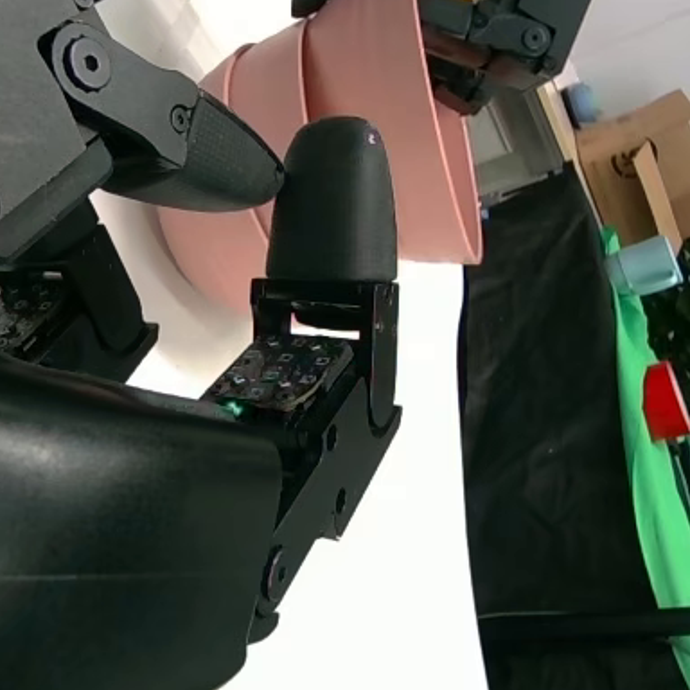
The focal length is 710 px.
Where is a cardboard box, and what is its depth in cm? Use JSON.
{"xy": [640, 160], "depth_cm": 182.4}
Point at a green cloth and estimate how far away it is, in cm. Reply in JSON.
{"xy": [683, 583], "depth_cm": 76.8}
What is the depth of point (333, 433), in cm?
10.9
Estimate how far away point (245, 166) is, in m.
0.118
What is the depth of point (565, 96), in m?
2.021
